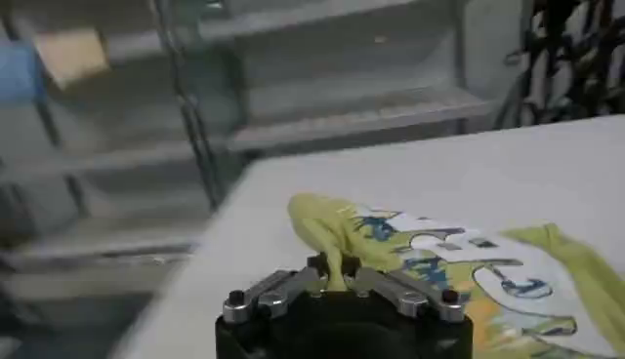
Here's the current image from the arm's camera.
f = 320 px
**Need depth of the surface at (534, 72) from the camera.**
113 cm

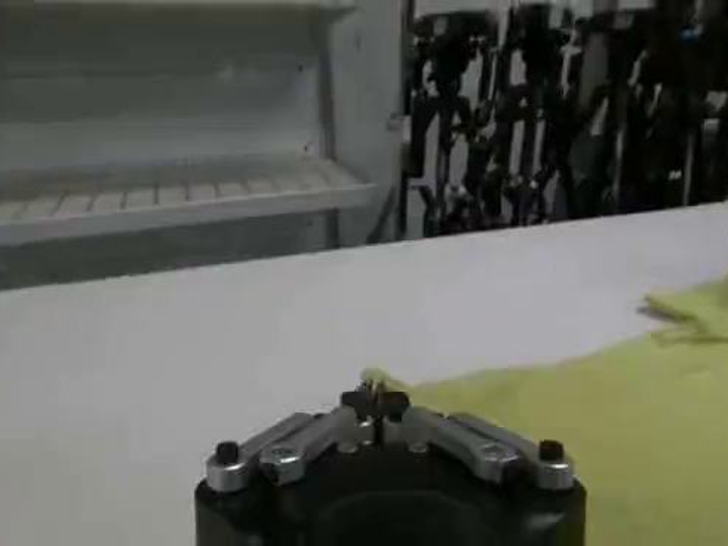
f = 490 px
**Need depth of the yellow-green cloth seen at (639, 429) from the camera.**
27 cm

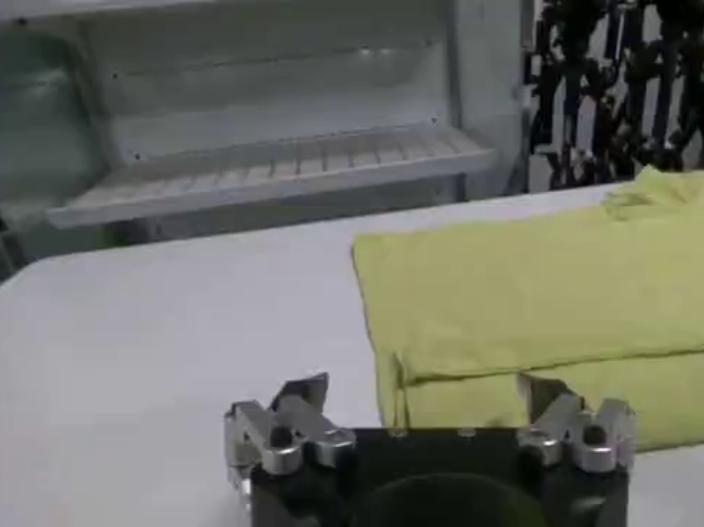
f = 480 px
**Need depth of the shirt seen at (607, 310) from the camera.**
30 cm

